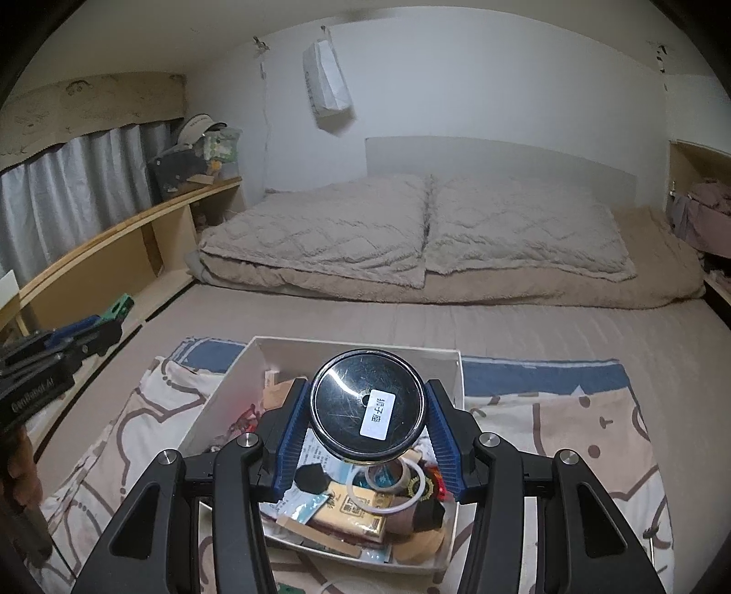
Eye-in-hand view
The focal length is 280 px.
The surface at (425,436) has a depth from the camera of 30.2 centimetres.
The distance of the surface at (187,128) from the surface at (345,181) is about 68.9 centimetres.
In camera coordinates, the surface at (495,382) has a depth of 44.0 centimetres.
